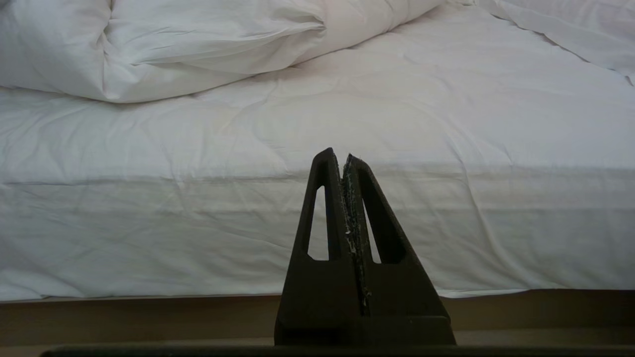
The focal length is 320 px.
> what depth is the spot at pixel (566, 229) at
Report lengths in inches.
17.3 in
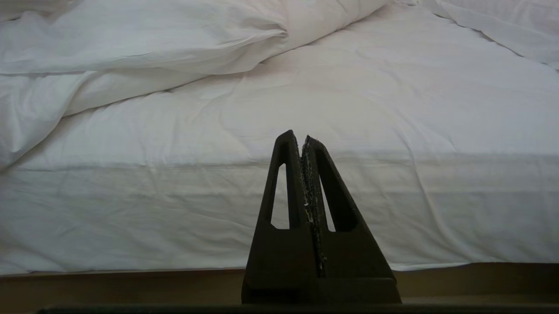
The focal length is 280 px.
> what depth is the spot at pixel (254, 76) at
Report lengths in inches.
20.8 in
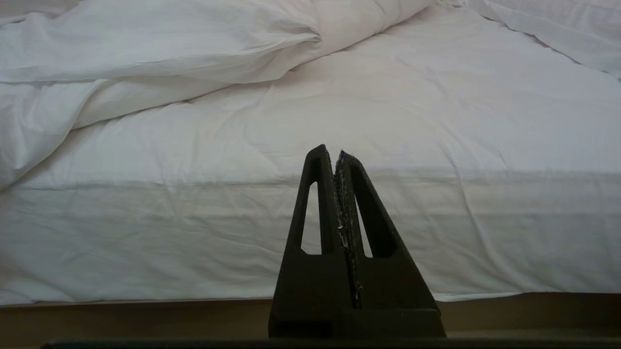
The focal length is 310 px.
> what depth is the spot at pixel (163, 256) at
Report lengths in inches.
17.3 in
